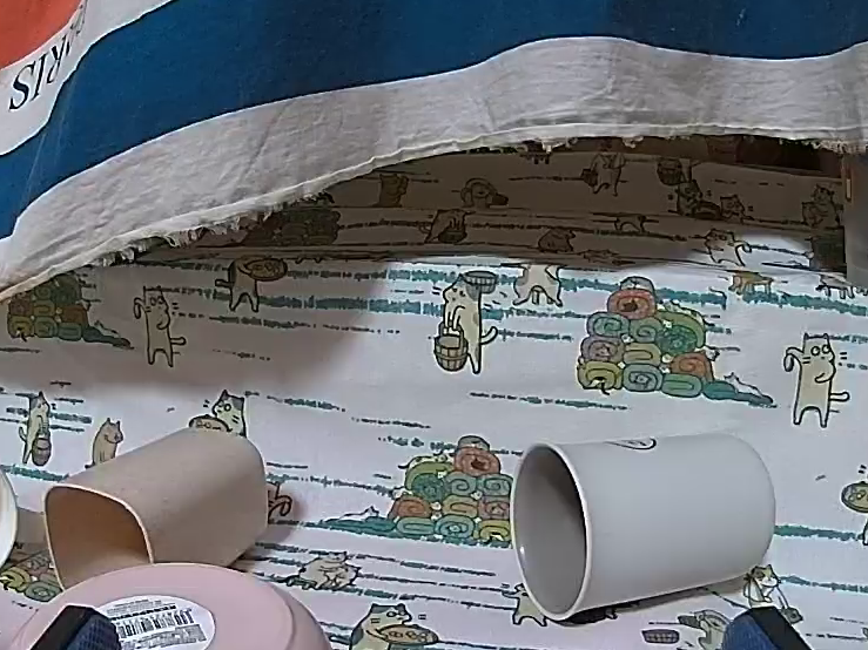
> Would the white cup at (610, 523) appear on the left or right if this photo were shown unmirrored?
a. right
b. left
a.
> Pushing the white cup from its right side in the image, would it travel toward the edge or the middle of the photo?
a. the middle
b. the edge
a.
